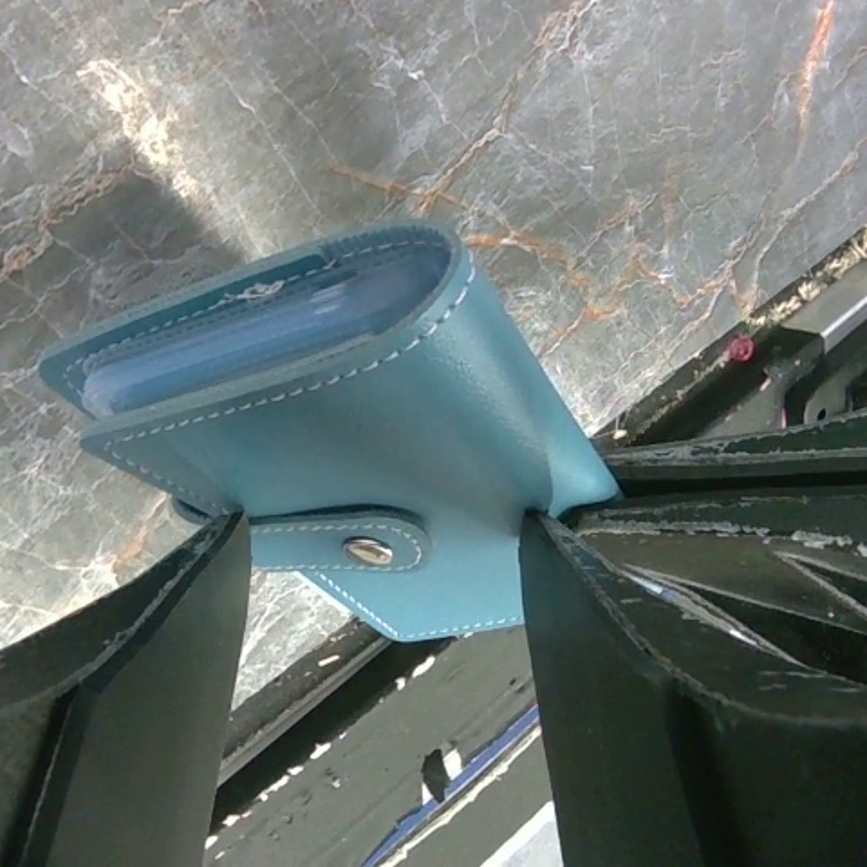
<question>lateral offset of the folded wallet at <338, 398> from the gripper fingers? Use millimeters. Positive means right.</question>
<answer>-6</answer>
<question>Camera distance of the folded wallet at <338, 398>? Use millimeters.</question>
<answer>110</answer>
